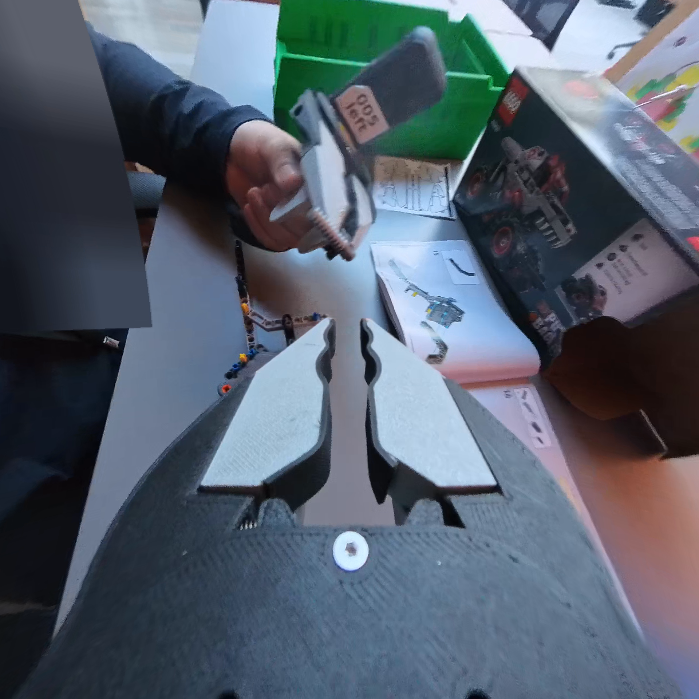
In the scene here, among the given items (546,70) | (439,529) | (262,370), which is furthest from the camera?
(546,70)

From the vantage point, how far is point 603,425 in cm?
27.4

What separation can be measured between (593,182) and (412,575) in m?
0.296

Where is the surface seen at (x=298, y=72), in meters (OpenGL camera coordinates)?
(-0.057, 0.308, -0.326)

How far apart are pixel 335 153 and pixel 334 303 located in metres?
0.135

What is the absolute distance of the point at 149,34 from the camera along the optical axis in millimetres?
2063

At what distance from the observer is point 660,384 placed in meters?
0.248

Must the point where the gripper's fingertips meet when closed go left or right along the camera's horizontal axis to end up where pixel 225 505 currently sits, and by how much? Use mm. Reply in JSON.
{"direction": "left", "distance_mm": 25}

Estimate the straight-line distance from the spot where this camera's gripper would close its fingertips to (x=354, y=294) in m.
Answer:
0.163

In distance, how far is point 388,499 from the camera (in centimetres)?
22.4

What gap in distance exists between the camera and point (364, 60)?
1.553ft

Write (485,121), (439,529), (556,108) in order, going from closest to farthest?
(439,529)
(556,108)
(485,121)

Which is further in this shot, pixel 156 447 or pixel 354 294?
pixel 354 294

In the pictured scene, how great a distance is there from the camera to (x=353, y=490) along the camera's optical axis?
0.224m

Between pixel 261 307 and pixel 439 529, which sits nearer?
pixel 439 529

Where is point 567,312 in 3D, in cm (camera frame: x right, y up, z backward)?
(19.0, 3.2, -25.6)

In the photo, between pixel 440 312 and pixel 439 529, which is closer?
pixel 439 529

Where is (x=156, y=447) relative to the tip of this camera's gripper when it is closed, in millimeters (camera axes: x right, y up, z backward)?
(-146, -89, -70)

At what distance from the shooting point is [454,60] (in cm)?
47.7

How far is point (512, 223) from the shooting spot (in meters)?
0.301

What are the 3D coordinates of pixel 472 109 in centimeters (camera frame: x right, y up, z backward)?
(15.8, 30.8, -37.7)

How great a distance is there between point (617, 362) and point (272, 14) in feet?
2.879

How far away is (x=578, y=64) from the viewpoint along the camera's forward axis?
8.820 ft

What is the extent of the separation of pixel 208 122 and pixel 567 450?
44.5cm

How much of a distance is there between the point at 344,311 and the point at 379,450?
0.236 m

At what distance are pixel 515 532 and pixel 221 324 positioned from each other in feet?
0.898

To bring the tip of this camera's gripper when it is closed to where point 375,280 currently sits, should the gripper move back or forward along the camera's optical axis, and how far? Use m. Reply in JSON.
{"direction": "forward", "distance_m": 0.170}
